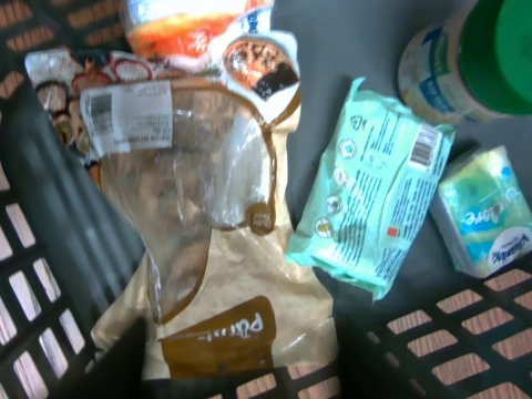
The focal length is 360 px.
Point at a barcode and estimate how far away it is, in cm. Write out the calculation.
Location: (428, 134)
Edge pixels: (419, 164), (431, 127)
Apparent span = √((431 - 419)² + (164 - 127)²) = 39 px
Real span ≈ 2.5 cm
Depth = focal length · real span / apparent span = 360 · 2.5 / 39 = 23.1 cm
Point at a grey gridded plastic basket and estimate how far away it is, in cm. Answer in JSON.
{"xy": [10, 251], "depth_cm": 19.0}
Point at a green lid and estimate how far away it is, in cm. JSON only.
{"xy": [522, 50], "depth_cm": 15.9}
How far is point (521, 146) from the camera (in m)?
0.251
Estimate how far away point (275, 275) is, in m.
0.217
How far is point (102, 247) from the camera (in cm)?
23.7
